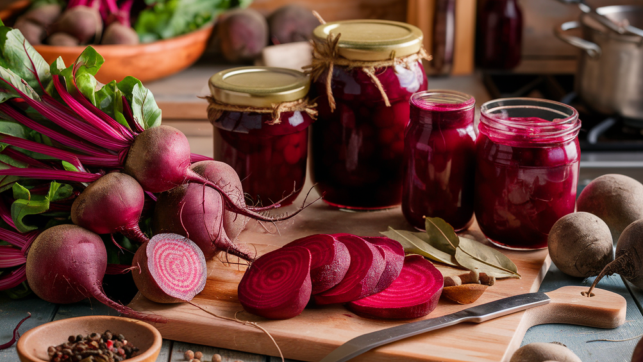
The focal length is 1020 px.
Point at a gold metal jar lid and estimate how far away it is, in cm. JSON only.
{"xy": [372, 38], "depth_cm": 85.6}
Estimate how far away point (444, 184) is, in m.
0.84
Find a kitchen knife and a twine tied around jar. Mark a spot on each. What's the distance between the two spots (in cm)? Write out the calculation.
Kitchen knife: pixel (424, 327), depth ≈ 70.8 cm
Twine tied around jar: pixel (368, 67), depth ≈ 84.2 cm
Gap across the image ≈ 19.9 cm
Depth gap = 84.2 - 70.8 = 13.4 cm
Straight-line distance = sqrt(gap across the image^2 + depth gap^2) = sqrt(19.9^2 + 13.4^2) = 24.0 cm
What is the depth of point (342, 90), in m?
0.85
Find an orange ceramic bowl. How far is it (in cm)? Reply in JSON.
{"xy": [124, 54], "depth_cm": 116.2}
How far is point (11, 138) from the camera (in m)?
0.76
